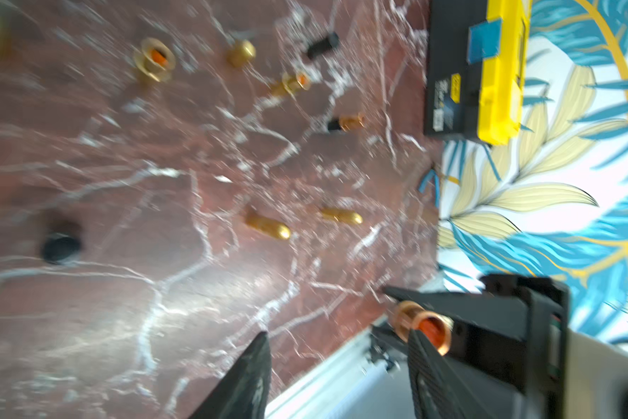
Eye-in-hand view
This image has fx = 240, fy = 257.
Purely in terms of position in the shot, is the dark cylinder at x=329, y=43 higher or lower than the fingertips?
higher
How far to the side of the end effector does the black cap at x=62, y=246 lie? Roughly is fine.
left by 18 centimeters
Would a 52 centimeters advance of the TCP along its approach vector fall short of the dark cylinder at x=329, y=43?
nope
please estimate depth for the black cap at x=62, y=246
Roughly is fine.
15 centimeters
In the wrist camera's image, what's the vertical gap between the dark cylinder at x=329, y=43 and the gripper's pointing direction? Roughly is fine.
up by 12 centimeters
